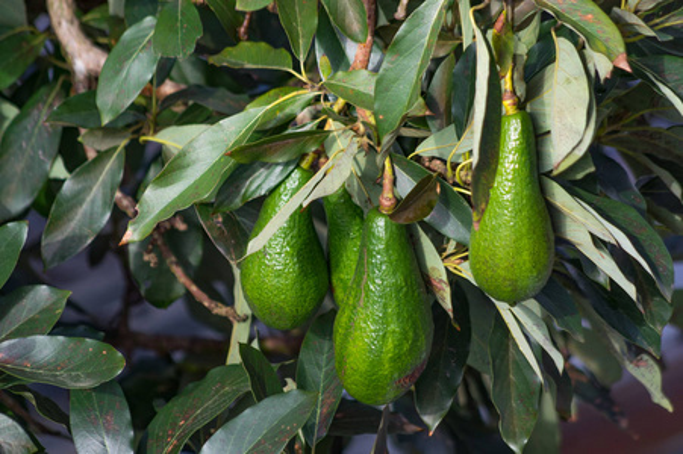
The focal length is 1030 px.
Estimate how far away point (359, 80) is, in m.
0.770
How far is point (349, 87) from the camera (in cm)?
76.8
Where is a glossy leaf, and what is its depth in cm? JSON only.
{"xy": [485, 124], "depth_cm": 67.7}
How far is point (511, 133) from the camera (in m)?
0.732
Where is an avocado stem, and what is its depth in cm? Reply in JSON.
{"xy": [388, 188], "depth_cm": 77.6}
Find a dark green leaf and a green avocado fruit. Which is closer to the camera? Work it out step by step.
Dark green leaf: pixel (320, 376), depth ≈ 94.9 cm
Green avocado fruit: pixel (383, 317), depth ≈ 77.7 cm
Compare the depths: 77.7 < 94.9
Answer: green avocado fruit
